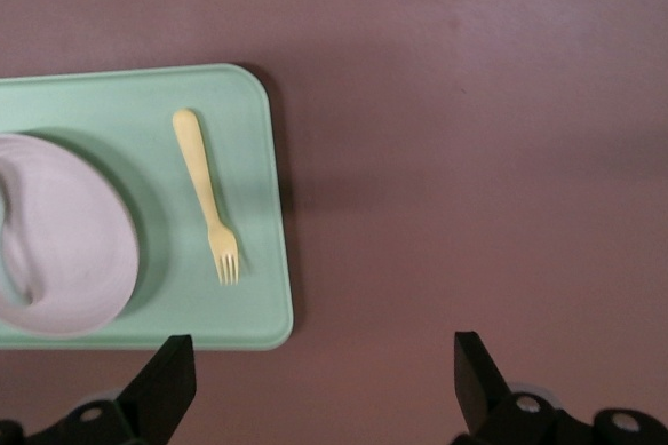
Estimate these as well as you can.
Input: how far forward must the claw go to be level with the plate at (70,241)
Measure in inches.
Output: Approximately 10 in
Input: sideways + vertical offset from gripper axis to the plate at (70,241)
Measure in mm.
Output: Left by 256 mm / down by 30 mm
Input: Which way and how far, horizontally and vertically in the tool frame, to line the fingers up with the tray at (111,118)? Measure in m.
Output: Left by 0.20 m / up by 0.09 m
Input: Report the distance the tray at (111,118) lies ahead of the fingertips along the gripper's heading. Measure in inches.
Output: Approximately 9 in
